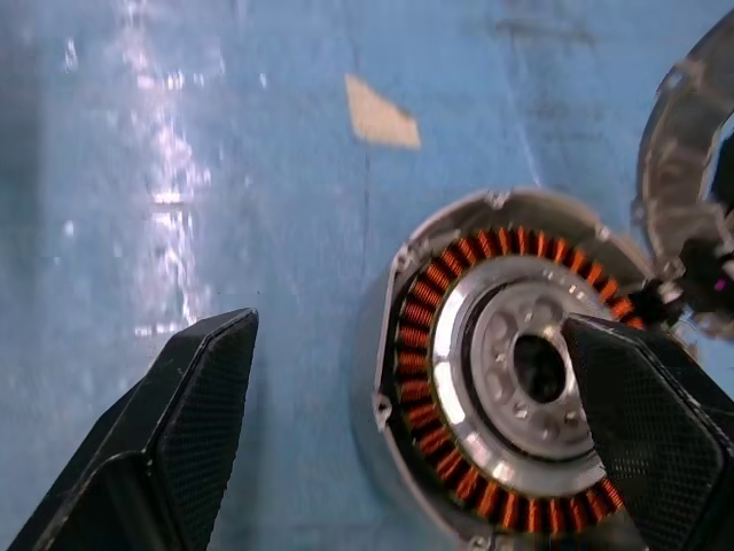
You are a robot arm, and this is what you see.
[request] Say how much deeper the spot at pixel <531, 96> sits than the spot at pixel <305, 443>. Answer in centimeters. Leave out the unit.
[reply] 8.0
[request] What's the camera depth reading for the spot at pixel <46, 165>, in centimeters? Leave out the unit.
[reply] 12.8
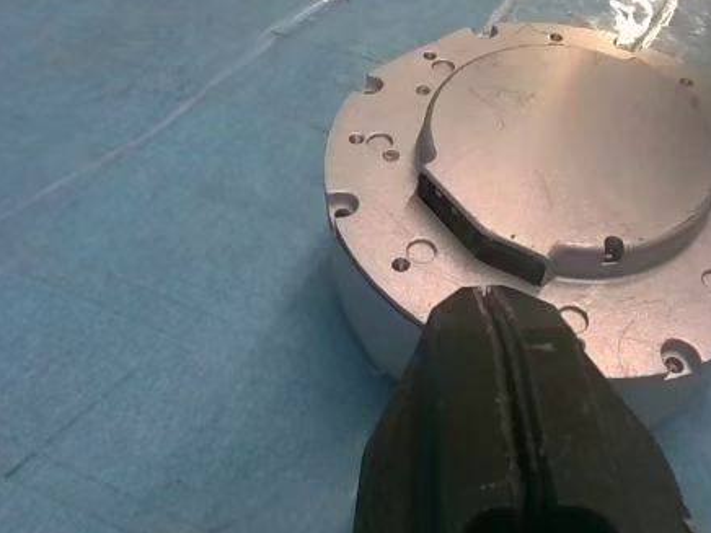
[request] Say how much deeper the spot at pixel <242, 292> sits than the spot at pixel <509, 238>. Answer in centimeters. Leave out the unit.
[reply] 4.6
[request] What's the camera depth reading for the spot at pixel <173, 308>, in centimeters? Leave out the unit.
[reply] 15.2
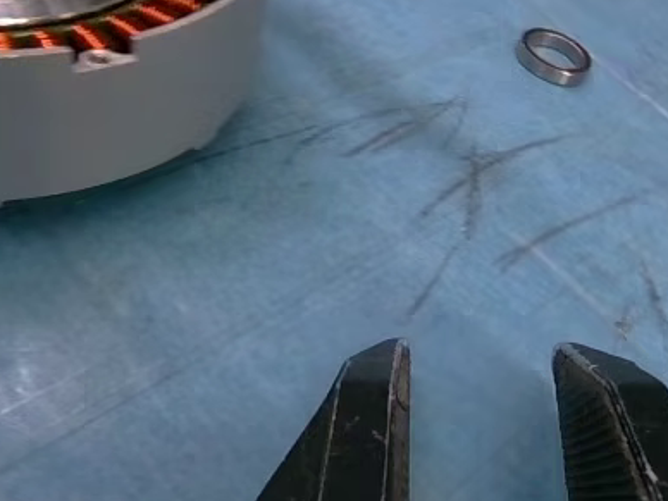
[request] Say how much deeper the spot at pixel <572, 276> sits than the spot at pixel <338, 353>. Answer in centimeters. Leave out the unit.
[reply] 2.0
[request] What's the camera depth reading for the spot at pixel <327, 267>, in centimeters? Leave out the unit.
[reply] 11.8
